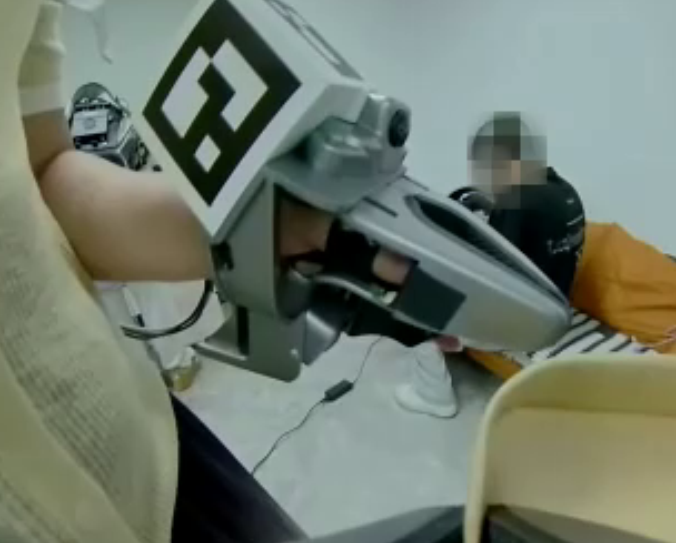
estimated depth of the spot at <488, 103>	164 cm
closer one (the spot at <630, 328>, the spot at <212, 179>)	The spot at <212, 179>
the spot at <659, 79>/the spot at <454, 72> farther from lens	The spot at <454, 72>
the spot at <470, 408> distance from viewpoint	117 cm
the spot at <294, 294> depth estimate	15 cm
